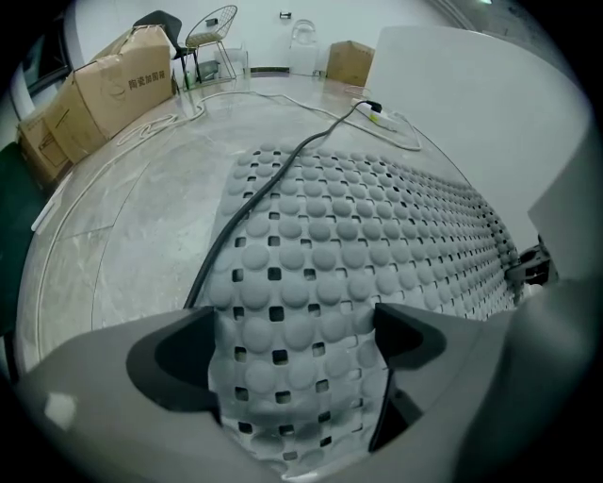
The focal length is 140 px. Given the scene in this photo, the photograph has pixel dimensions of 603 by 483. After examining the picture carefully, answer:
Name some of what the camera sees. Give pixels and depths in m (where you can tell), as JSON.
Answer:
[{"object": "mat", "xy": [377, 226], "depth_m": 0.143}, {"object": "chair", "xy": [212, 28]}, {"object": "power strip", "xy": [375, 116], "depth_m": 0.323}, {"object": "black cable", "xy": [274, 179]}]

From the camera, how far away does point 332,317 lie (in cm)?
9.9

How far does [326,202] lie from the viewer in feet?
0.498

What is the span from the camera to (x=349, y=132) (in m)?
0.263

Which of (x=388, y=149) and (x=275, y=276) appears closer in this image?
(x=275, y=276)

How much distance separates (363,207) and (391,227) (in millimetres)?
41

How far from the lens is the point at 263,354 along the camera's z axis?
0.082 m

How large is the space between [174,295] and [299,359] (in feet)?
0.368

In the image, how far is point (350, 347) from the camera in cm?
8.9

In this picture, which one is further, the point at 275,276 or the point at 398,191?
the point at 398,191

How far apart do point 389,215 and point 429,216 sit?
0.085 metres

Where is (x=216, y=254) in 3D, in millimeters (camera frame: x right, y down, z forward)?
(-69, 13, 112)

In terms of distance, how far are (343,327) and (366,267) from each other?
0.057 meters

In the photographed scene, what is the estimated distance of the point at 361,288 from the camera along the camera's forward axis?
0.112m

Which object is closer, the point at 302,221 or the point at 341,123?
the point at 302,221

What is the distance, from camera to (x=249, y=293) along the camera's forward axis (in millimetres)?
102

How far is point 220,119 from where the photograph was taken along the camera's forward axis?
10.06 inches

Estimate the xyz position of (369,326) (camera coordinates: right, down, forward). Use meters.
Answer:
(0.059, 0.071, 0.097)
